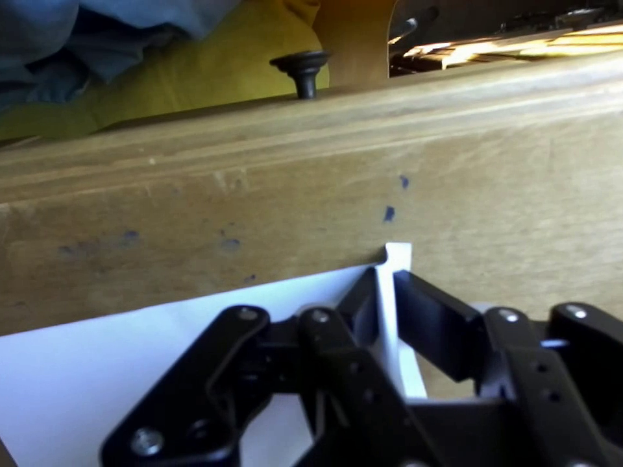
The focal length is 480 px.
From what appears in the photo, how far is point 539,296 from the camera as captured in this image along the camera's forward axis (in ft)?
0.563

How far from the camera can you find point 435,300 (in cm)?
13.7

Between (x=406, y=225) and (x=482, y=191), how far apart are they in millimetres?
26

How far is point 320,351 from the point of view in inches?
4.28

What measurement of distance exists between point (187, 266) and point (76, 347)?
5.6 cm

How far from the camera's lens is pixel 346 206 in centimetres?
15.6

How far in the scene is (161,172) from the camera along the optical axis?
0.491ft

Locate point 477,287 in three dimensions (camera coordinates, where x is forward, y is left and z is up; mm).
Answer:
(170, -59, -19)

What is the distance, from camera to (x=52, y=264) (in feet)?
0.530

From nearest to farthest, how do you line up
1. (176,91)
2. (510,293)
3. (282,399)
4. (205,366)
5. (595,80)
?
(205,366), (282,399), (595,80), (510,293), (176,91)

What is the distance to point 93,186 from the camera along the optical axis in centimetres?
15.0

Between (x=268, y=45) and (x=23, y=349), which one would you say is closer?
(x=23, y=349)

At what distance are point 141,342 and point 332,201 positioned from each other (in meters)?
0.089

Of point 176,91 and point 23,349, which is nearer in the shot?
point 23,349

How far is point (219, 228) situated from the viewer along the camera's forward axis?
15.8cm

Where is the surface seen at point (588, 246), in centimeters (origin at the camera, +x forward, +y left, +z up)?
(16.4, -9.4, -0.4)

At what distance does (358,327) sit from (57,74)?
1.038 feet
